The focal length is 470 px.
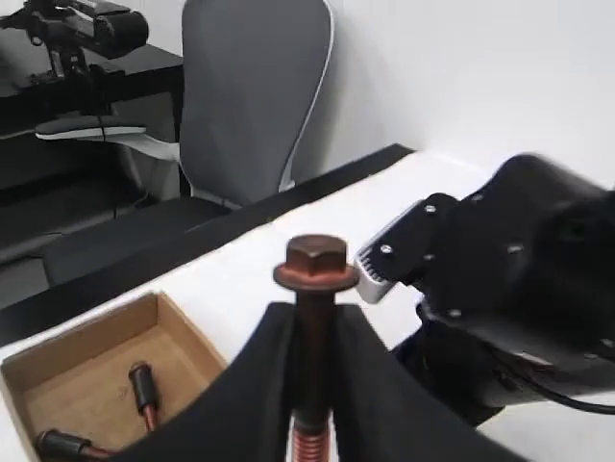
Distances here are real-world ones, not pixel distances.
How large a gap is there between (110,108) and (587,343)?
1.288m

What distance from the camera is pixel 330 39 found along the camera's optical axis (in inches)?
34.99

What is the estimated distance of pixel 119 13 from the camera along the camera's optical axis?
97.4 centimetres

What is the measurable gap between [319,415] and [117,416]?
14.52 inches

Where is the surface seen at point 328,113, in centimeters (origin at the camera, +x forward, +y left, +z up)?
(106.7, -4.5, 21.9)

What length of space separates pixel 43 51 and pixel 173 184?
59.5cm

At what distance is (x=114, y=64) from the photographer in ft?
4.233

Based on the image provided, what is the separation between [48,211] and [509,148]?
182.3 cm

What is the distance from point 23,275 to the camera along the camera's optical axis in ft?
5.458

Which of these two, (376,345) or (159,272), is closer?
(376,345)

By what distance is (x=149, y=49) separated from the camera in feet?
4.763

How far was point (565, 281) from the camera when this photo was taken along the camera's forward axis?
0.167 meters

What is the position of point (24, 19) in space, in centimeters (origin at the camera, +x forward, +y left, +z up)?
(116.1, 68.8, 46.2)

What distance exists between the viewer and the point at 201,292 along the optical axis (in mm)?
559

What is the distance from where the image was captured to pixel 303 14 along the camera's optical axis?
929mm

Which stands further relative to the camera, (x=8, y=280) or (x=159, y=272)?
(x=8, y=280)

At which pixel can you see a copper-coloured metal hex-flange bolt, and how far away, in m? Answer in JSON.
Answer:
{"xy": [316, 273], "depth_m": 0.106}

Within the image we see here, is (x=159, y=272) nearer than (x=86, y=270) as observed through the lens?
Yes
